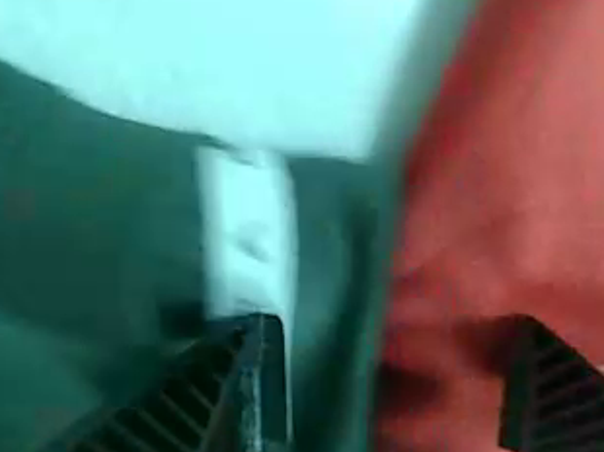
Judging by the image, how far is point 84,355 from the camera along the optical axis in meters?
0.134

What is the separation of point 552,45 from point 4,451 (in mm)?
101

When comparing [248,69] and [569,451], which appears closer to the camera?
[569,451]

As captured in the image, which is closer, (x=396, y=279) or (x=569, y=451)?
(x=569, y=451)

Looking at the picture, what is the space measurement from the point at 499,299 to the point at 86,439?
58 millimetres

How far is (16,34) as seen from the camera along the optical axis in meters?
0.126

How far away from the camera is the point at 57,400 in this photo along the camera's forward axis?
5.38 inches

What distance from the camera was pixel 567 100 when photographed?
0.115m

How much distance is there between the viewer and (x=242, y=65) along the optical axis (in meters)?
0.127

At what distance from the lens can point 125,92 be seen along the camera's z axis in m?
0.128

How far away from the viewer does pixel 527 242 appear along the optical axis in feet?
0.398

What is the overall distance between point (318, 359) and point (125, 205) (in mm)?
36

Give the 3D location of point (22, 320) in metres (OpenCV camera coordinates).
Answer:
(-0.041, 0.014, 0.132)

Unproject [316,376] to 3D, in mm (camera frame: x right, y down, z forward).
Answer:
(2, 22, 132)

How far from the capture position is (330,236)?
12.6 centimetres

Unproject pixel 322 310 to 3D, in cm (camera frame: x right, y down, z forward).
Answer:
(0.3, 1.2, 12.9)

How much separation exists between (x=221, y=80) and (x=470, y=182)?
0.127ft

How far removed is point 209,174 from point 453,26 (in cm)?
4.0

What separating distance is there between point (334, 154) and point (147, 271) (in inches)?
1.28

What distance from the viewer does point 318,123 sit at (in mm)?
130

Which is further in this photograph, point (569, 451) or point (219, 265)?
point (219, 265)
